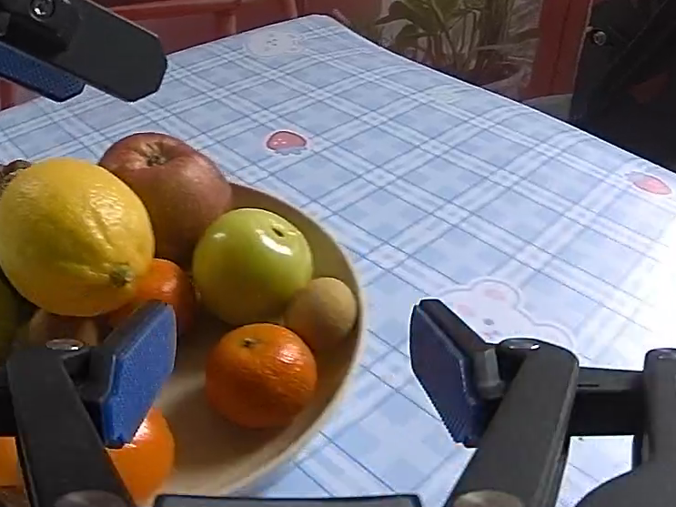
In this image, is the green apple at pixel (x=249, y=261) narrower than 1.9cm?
no
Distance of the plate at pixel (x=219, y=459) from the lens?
Maybe 20.4cm.
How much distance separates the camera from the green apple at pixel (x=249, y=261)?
It's roughly 24.4cm from the lens.
